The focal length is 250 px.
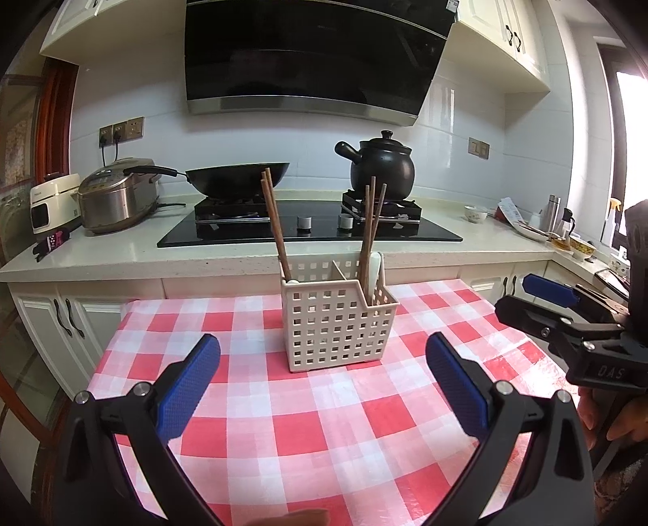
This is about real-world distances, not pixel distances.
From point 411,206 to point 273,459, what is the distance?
74.4cm

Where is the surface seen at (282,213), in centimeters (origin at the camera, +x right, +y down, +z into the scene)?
(-12.5, -16.4, 75.3)

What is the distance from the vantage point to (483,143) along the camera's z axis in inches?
42.18

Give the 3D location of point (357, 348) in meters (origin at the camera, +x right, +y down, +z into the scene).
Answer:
(0.048, 0.115, 0.332)

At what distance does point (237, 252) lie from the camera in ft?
1.531

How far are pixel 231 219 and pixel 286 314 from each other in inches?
17.44

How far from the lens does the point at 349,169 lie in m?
1.015

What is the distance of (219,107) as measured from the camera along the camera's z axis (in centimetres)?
72.5

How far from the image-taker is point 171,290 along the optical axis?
462 mm

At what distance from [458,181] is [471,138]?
10.49 inches

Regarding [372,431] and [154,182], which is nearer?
[372,431]

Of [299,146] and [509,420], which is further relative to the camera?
[299,146]

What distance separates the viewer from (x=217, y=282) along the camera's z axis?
47.0 cm

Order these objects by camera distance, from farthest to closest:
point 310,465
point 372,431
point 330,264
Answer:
point 330,264 → point 372,431 → point 310,465

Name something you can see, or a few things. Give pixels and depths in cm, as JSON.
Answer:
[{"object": "white slotted caddy", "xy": [338, 324], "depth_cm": 30.2}, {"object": "bench", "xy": [284, 425], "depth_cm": 24.9}]

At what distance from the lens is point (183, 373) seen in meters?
0.079

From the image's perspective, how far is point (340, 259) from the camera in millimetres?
354

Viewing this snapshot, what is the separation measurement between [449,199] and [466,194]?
13.7 centimetres
